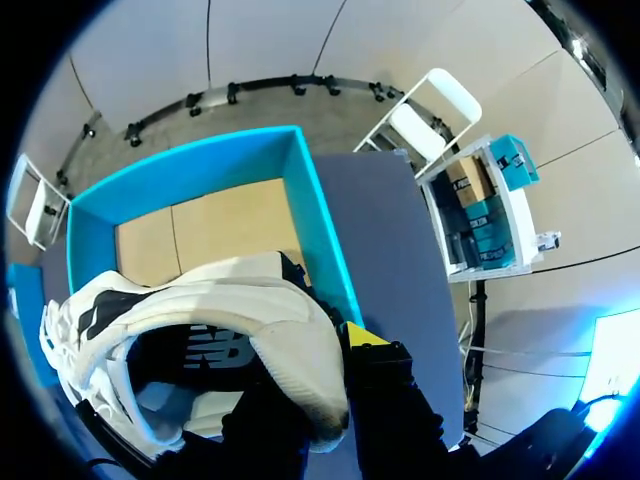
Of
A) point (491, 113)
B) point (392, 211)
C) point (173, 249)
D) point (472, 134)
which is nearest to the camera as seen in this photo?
point (173, 249)

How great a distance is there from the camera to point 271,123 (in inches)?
48.56

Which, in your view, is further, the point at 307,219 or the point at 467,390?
the point at 467,390

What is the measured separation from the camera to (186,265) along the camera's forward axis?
0.915 ft

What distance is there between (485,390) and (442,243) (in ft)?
5.028

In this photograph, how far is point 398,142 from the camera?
1569 millimetres

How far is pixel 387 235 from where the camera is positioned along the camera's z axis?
41.6 cm

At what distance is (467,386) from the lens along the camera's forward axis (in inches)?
52.57

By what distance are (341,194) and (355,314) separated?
25.2 centimetres

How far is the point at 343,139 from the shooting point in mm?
1402

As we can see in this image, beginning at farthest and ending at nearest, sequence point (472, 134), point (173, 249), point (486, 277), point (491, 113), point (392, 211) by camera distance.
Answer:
point (472, 134)
point (491, 113)
point (486, 277)
point (392, 211)
point (173, 249)

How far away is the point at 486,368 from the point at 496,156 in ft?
5.754

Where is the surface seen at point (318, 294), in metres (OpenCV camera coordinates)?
(-0.024, 0.077, 0.329)

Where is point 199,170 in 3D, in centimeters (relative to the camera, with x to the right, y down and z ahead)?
(-18.8, -10.6, 23.8)

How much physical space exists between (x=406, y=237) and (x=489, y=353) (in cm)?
179.8

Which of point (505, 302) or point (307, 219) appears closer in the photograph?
point (307, 219)

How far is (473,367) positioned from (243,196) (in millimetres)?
2106

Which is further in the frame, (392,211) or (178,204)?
(392,211)

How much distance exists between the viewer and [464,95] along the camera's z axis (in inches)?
33.91

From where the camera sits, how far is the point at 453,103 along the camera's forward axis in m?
0.944

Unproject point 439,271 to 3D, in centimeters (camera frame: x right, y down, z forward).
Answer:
(24.8, 6.0, 44.9)

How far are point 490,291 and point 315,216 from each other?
1.861m

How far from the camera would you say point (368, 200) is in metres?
0.417
